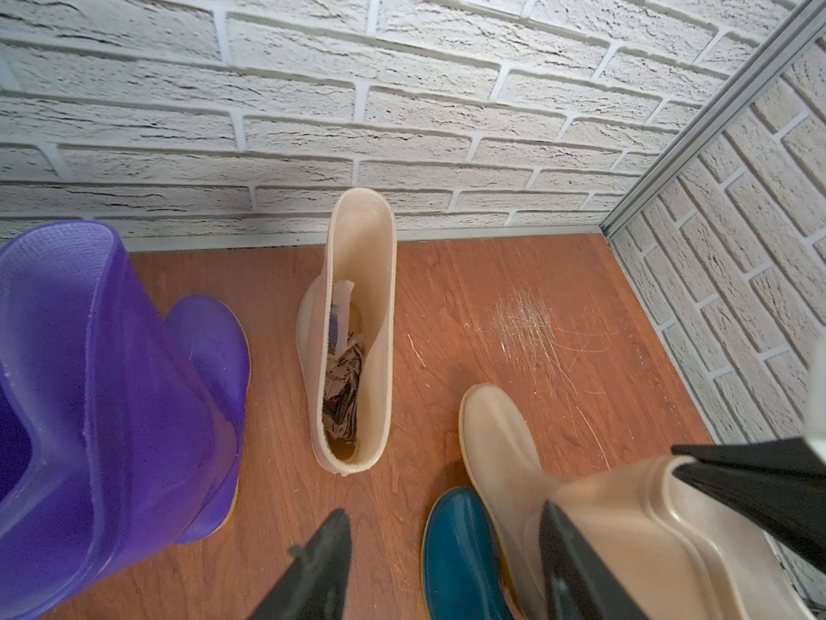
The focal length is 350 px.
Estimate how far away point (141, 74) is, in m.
0.327
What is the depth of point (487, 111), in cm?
47.6
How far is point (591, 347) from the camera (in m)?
0.609
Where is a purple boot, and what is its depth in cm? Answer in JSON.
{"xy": [103, 394], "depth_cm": 15.3}
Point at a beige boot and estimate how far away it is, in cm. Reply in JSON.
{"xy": [361, 246], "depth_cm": 25.5}
